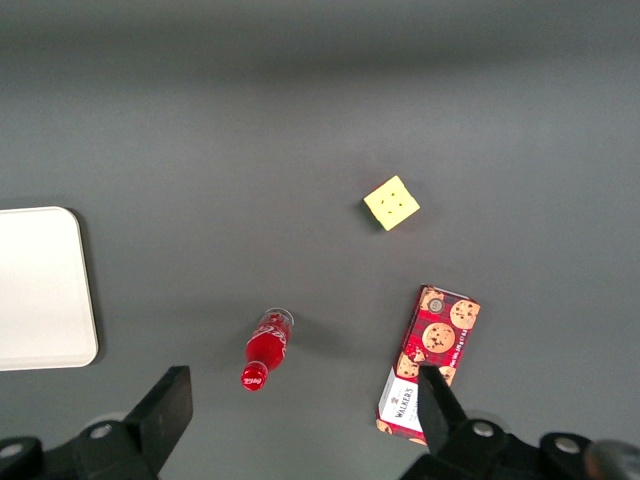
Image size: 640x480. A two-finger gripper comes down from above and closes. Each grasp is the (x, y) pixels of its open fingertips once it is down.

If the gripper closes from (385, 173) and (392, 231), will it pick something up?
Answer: Yes

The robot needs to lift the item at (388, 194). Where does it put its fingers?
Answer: [[367, 218], [410, 186]]

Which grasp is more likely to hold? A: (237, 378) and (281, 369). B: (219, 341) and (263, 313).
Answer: A

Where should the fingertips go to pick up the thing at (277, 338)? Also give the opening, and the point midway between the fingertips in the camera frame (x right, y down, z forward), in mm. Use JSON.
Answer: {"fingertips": [[242, 354], [279, 371]], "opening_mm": 50, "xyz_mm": [-79, 151, 473]}

